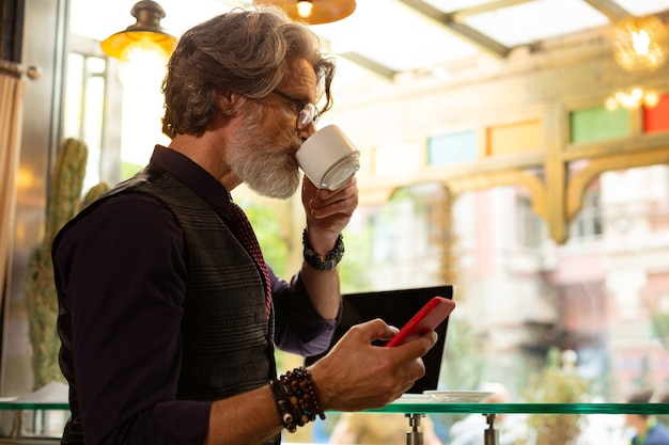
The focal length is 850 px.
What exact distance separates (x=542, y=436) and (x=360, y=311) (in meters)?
3.38

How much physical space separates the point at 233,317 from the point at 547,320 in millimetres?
4818

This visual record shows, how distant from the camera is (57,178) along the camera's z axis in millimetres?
3053

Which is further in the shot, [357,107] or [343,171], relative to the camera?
[357,107]

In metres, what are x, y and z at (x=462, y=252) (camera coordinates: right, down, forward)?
(0.90, 0.21, 6.01)

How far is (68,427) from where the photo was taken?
1130 mm

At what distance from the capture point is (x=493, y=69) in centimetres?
584

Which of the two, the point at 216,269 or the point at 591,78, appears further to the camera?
the point at 591,78

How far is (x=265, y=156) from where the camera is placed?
1291 millimetres

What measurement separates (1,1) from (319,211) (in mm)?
2279

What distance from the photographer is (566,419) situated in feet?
15.7

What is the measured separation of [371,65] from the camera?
6.11 m

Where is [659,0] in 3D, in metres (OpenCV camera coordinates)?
(1.84, -1.26, 4.83)

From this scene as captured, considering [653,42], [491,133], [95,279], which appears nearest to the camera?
[95,279]

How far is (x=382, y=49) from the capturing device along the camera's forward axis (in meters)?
5.89

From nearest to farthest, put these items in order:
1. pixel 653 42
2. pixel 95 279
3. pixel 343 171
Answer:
pixel 95 279 → pixel 343 171 → pixel 653 42

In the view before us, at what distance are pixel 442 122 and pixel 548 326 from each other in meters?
1.60

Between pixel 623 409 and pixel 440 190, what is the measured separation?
16.6ft

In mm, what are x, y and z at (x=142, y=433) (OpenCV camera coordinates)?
(-210, 231, 934)

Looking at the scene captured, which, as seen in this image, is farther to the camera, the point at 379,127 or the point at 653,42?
the point at 379,127

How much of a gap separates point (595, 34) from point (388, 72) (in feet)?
5.13

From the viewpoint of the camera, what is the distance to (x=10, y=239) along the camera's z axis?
10.2ft

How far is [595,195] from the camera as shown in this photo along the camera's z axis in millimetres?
5578
